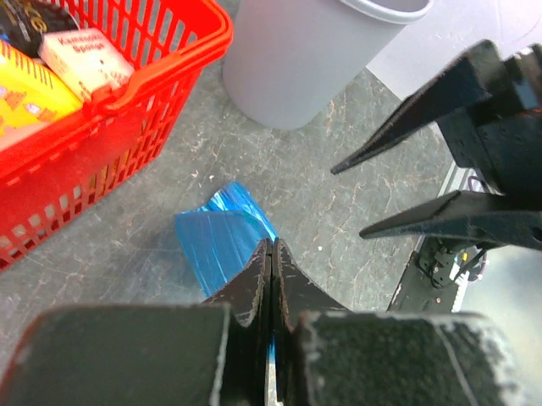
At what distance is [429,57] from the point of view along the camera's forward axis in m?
0.73

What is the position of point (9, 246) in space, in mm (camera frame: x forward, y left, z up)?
(313, 254, -41)

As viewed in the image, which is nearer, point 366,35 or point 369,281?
point 366,35

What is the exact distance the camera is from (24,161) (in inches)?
7.75

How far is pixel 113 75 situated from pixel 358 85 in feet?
1.76

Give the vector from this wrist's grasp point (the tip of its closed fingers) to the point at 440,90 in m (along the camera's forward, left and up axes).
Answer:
(0.005, -0.079, 0.073)

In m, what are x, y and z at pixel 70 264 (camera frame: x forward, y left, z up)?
(0.386, 0.241, -0.071)

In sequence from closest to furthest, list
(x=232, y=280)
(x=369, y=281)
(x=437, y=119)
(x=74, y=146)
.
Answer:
(x=232, y=280)
(x=437, y=119)
(x=74, y=146)
(x=369, y=281)

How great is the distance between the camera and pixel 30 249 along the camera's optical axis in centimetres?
36.0

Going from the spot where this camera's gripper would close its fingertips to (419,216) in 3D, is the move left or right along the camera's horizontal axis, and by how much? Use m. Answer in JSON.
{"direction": "right", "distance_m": 0.092}

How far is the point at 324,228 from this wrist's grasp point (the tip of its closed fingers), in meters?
0.41

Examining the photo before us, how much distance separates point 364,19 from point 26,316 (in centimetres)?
49.2

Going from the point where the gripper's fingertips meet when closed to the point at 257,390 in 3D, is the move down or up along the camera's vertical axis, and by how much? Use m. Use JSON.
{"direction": "down", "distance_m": 0.019}

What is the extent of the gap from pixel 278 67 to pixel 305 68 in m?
0.04

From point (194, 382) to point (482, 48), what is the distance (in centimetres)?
15.9

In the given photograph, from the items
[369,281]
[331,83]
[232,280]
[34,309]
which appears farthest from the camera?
[369,281]

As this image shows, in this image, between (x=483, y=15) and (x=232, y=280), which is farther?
(x=483, y=15)

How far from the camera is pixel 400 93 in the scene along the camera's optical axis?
32.09 inches

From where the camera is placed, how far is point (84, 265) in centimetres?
39.2

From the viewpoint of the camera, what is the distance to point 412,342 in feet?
0.10

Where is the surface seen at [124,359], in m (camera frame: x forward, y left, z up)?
(0.030, 0.014, -0.014)

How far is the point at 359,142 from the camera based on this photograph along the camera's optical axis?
0.67 metres

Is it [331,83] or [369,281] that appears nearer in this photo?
[331,83]

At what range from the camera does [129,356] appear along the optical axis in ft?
0.10

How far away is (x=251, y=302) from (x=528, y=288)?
0.85 meters

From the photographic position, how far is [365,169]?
0.65m

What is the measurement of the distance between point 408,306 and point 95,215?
0.50m
